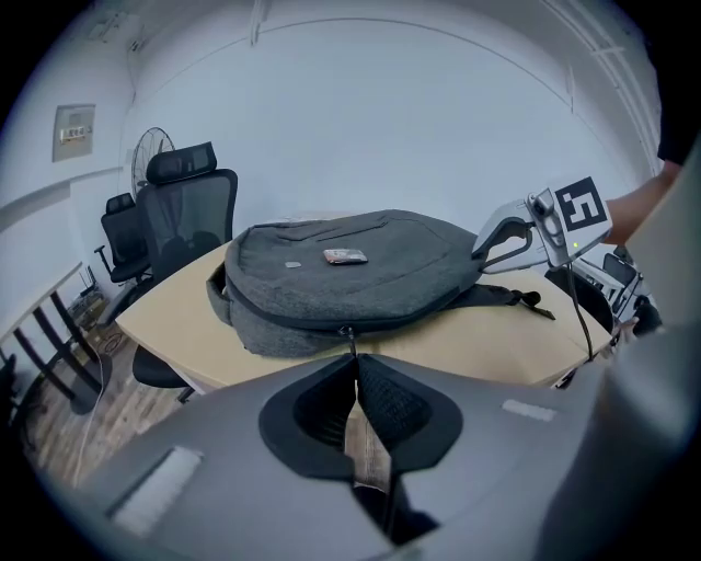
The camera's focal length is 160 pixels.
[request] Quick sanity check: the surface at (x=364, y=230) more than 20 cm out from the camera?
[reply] yes
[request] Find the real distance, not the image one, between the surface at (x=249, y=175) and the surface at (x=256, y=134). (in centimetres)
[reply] 27.5 cm
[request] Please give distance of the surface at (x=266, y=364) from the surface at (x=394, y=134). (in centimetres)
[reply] 108.5 cm
